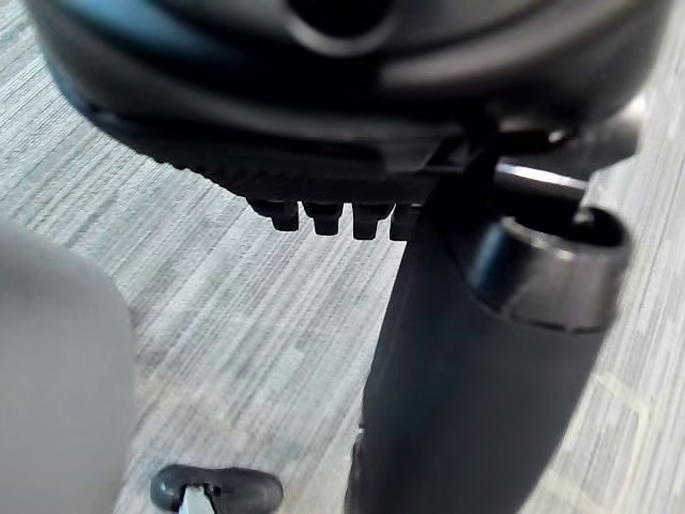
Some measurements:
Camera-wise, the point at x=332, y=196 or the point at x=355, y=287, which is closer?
point at x=332, y=196

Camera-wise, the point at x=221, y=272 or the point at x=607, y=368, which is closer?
point at x=221, y=272

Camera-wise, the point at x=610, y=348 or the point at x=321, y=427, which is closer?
point at x=321, y=427

